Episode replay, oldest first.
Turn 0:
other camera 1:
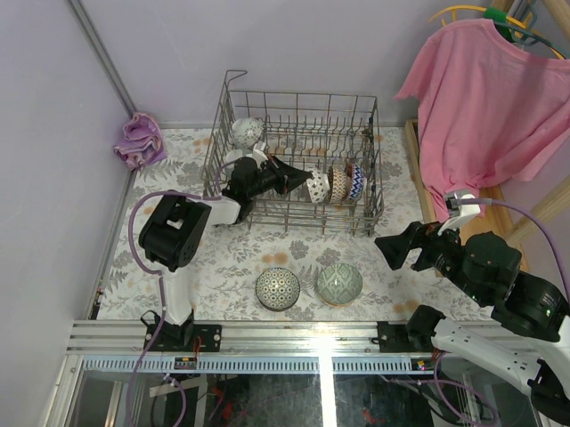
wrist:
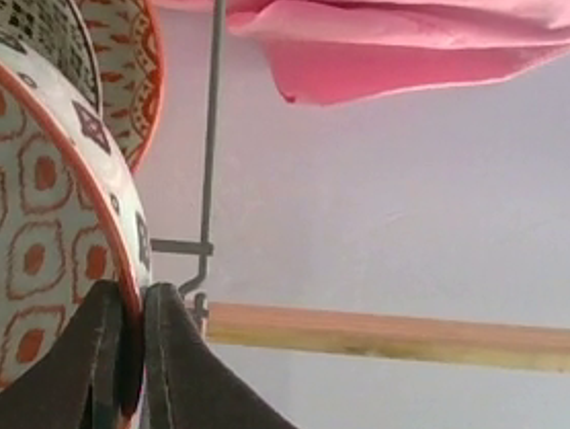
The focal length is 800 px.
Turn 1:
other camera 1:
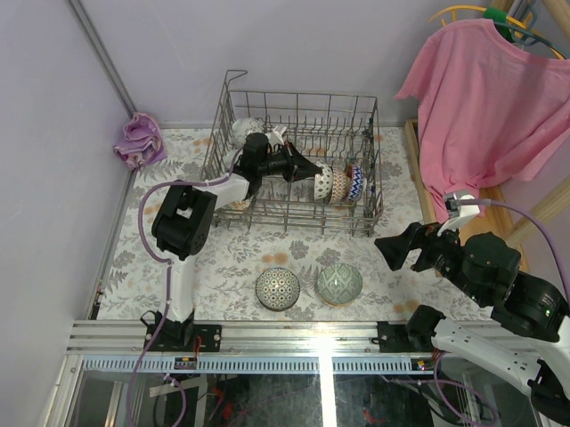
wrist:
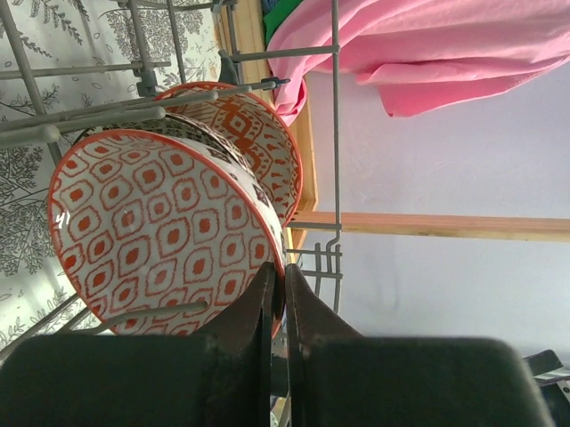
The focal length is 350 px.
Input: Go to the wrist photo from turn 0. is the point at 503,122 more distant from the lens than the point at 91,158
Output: yes
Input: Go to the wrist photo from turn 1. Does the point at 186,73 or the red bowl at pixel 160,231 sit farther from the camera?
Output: the point at 186,73
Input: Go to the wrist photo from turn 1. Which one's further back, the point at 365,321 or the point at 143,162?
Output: the point at 365,321
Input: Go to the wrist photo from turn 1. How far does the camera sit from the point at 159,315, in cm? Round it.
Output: approx. 18 cm
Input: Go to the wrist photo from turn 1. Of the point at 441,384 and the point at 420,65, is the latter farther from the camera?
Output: yes
